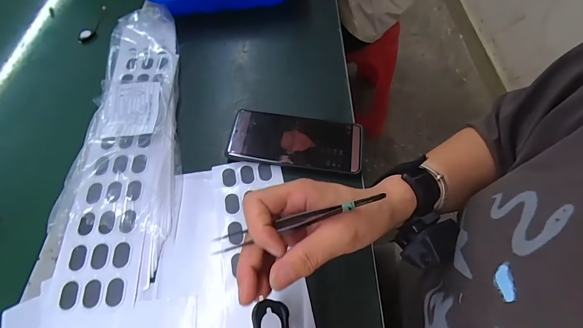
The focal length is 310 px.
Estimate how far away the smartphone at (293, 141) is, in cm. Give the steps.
Edges: (229, 134), (361, 151)
True span across the view ≈ 16.5 cm
Span in the image = sqrt((361 - 229)^2 + (151 - 134)^2) = 133 px
Distance from the camera = focal length * true span / span in the image = 310 * 16.5 / 133 = 38.5 cm
